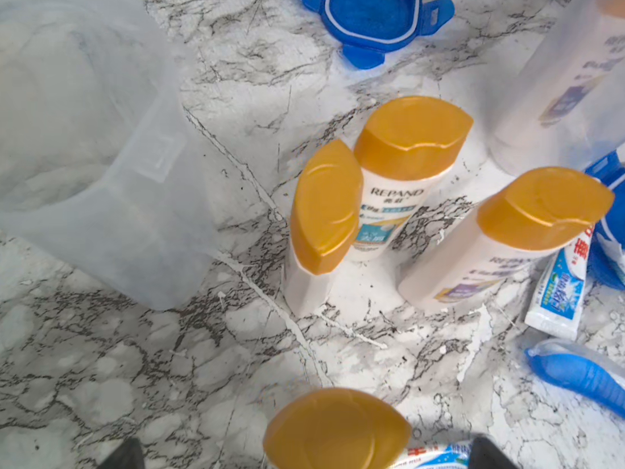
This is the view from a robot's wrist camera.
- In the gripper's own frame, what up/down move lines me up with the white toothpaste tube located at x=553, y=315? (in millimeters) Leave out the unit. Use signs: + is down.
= 54
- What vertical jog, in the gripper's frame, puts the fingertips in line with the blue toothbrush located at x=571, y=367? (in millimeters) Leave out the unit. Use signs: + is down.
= 66
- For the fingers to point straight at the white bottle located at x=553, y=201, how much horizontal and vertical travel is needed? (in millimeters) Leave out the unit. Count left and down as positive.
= [-86, -41]
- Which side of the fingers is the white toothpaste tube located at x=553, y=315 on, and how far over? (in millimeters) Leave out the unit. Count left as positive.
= -154
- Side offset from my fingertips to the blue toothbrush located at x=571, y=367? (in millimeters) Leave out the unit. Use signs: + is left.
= -151
